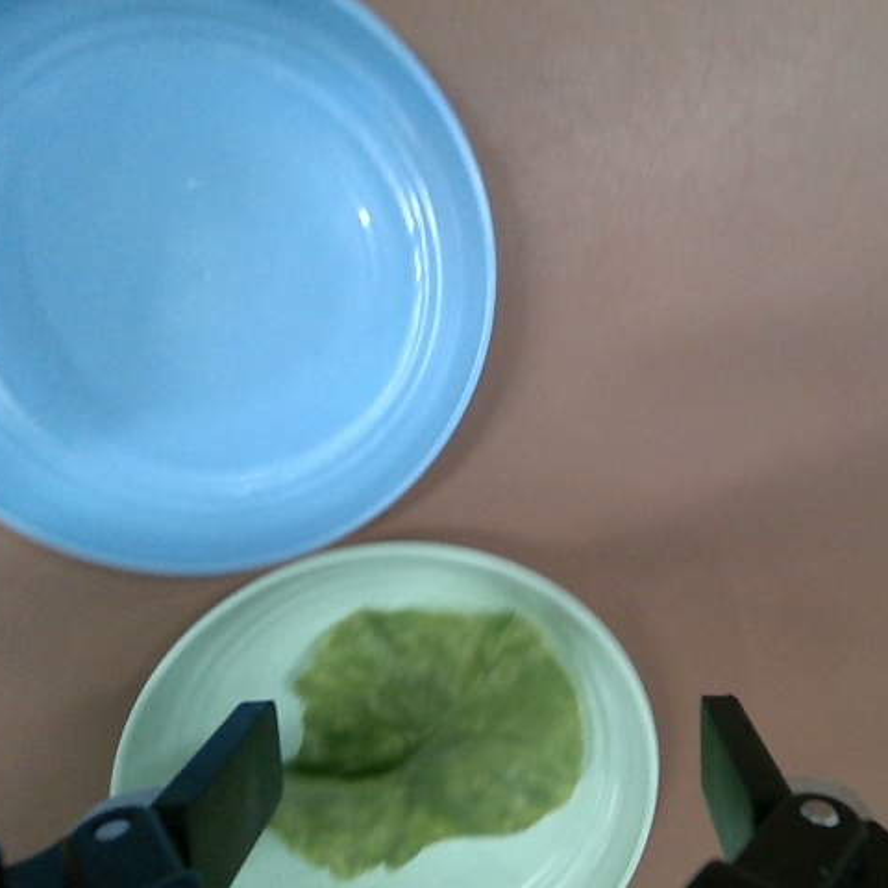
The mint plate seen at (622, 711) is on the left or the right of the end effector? right
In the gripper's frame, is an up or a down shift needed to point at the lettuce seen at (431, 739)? down
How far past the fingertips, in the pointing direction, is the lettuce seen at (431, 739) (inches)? about 4.3 in
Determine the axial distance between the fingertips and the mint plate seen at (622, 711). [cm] about 10.6 cm
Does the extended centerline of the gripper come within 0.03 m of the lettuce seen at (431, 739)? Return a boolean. false
